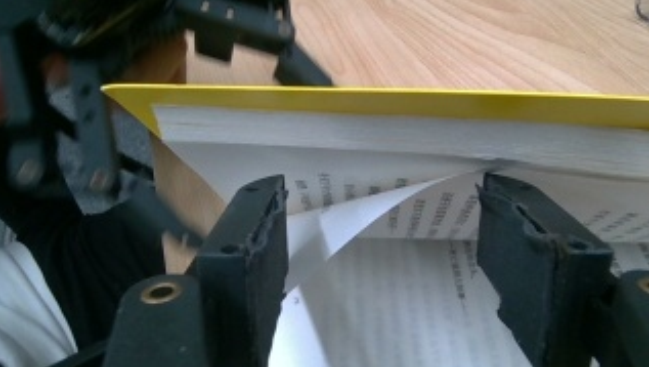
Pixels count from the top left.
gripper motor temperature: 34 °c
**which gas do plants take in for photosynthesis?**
carbon dioxide

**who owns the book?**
can't tell from the photo

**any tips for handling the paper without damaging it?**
grip lightly and move slowly so it doesn't tear

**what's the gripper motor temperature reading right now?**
34 °c

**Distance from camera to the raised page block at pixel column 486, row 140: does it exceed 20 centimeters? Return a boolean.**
False

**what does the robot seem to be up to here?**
it looks like it's turning the pages of an open book.

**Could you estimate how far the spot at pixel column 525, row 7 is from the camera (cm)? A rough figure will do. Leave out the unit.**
29

